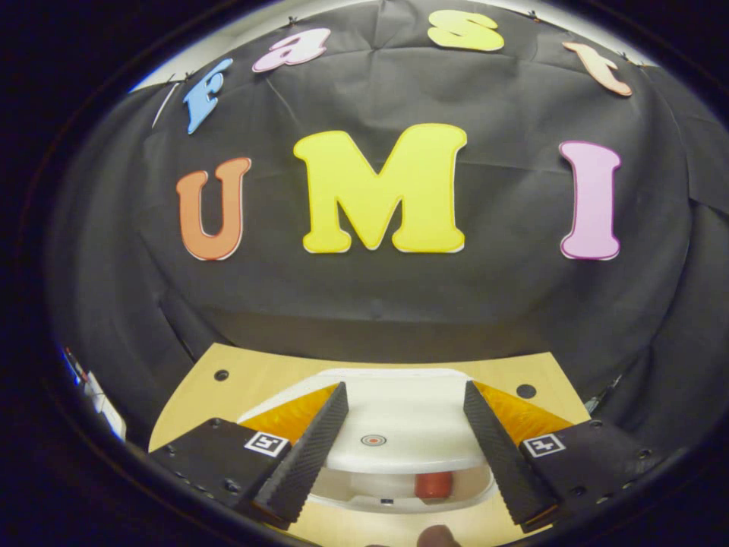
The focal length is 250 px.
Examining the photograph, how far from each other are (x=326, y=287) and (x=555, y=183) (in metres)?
0.55

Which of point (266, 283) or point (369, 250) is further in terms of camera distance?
point (266, 283)

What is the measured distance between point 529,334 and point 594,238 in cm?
31.7

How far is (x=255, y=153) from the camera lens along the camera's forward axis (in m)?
0.48

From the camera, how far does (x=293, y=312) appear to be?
1.955 feet

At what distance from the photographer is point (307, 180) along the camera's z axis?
1.565 feet

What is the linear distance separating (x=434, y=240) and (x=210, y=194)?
1.905ft

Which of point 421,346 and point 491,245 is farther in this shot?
point 421,346

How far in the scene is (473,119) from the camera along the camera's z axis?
36.6 cm

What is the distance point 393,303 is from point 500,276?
238mm

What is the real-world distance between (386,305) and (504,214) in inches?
12.96

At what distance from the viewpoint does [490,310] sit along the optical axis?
490 millimetres

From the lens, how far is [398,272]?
1.660 ft

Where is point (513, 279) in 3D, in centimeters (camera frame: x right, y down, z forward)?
(30.8, 0.8, 45.2)

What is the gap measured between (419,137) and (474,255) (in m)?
0.29

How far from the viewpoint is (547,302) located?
45.5 cm

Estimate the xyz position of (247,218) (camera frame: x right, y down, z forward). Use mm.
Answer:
(-280, -153, 535)

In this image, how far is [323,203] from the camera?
1.592ft

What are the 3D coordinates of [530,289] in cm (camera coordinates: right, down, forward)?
(35.4, 3.0, 45.0)

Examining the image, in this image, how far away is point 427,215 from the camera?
45.1cm
